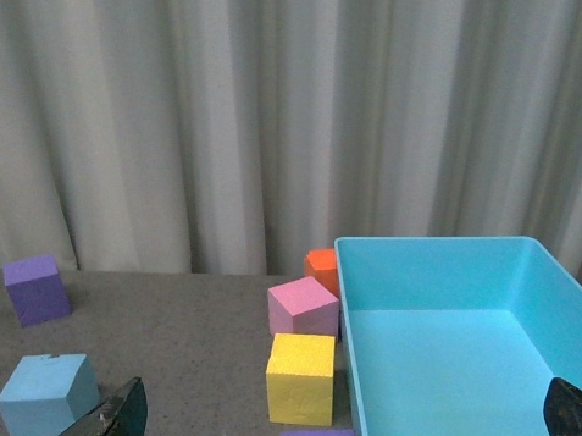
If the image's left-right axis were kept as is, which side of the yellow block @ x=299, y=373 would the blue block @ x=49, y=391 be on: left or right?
left
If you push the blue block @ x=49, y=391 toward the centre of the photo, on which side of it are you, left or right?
left
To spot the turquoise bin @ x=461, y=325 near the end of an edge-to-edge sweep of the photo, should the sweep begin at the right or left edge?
left
